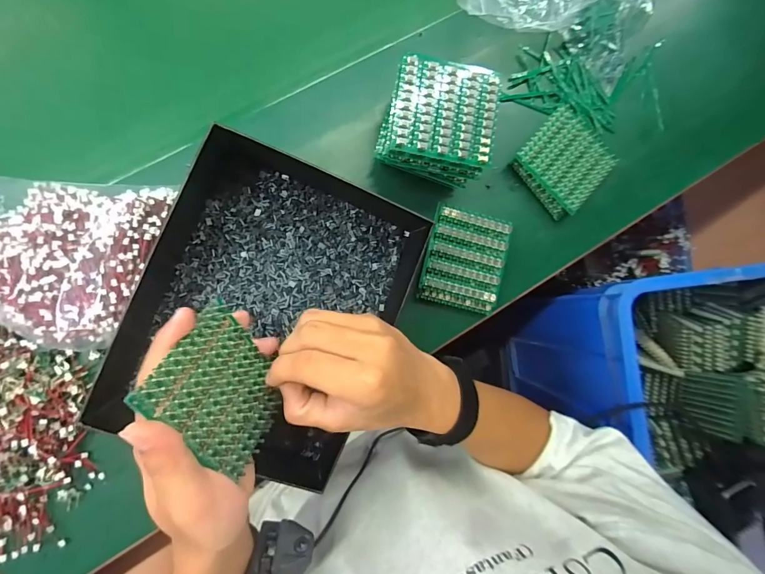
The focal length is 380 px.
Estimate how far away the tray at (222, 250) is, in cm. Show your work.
Edge pixels: (241, 133), (111, 434)
Actual size ~ 28.7 cm
Size in the image = sqrt((241 - 111)**2 + (434 - 133)**2) = 328 px
Depth = focal length * actual size / size in the image = 380 * 28.7 / 328 = 33.2 cm
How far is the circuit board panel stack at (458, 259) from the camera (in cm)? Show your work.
Edge pixels: (476, 213), (452, 307)
Actual size ~ 9.9 cm
Size in the image = sqrt((476 - 452)**2 + (307 - 213)**2) = 97 px
Depth = focal length * actual size / size in the image = 380 * 9.9 / 97 = 38.8 cm
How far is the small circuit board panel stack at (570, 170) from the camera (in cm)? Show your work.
Edge pixels: (593, 129), (534, 195)
Actual size ~ 9.5 cm
Size in the image = sqrt((593 - 534)**2 + (195 - 129)**2) = 89 px
Depth = focal length * actual size / size in the image = 380 * 9.5 / 89 = 40.6 cm
